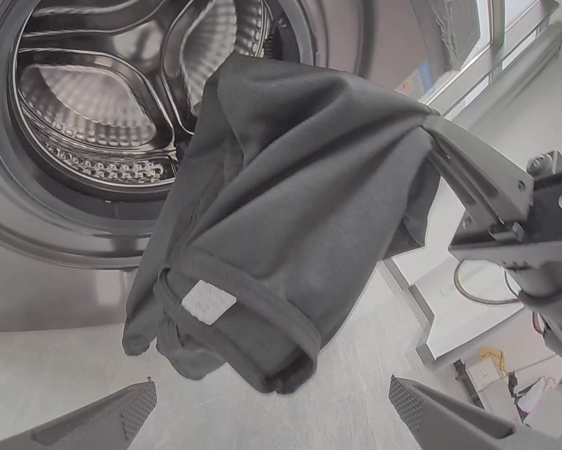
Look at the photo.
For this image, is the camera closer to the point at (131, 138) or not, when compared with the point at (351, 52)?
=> No.
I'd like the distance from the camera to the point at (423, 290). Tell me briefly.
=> The point at (423, 290) sits 2276mm from the camera.
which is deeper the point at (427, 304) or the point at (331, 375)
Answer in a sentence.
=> Checking the point at (427, 304) against the point at (331, 375), the farther from the camera turns out to be the point at (427, 304).
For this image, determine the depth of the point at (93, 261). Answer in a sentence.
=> The distance between the lens and the point at (93, 261) is 284mm.
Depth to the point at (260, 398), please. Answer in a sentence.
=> Seen from the camera, the point at (260, 398) lies at a depth of 563mm.
